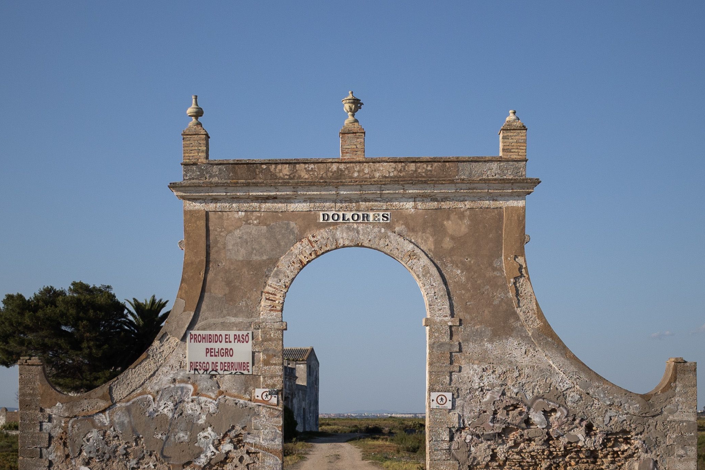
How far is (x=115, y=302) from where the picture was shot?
2430 centimetres

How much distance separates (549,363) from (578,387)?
0.59 m

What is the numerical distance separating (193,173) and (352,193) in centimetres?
268

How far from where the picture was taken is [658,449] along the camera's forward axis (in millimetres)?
11814

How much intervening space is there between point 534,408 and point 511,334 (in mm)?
1221

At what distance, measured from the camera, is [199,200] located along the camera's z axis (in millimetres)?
12554

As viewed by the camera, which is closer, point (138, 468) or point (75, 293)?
point (138, 468)

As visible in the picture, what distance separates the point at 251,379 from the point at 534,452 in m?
4.66

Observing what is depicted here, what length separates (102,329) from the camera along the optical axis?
78.5ft

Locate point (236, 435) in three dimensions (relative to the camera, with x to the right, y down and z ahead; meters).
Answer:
(-1.84, 3.21, 11.95)

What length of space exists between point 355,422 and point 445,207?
60820 millimetres

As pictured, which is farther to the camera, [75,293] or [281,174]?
[75,293]

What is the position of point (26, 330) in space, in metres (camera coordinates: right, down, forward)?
(-10.72, 3.15, 24.76)

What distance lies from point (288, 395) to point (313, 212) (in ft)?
76.1

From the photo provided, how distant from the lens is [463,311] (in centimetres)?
1221

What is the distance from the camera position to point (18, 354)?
1006 inches

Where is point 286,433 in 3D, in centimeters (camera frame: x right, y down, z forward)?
(-284, 852, 3211)

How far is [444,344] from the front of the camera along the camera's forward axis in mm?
12068

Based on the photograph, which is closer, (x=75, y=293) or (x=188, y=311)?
(x=188, y=311)

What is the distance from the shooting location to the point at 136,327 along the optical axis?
24326mm

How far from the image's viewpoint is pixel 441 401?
11891mm
